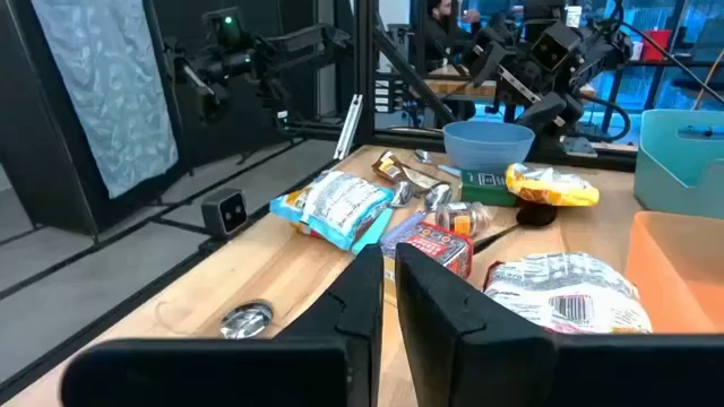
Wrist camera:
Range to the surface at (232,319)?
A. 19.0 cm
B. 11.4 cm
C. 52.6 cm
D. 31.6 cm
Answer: D.
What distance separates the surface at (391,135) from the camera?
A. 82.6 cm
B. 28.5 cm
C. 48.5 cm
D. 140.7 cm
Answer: A.
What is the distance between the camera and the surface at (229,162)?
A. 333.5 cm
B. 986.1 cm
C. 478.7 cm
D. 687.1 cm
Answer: A.
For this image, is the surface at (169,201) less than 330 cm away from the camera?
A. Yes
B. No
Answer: A.
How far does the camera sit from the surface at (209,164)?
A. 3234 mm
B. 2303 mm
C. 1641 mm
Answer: A.
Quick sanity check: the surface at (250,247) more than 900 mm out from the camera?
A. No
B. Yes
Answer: A.
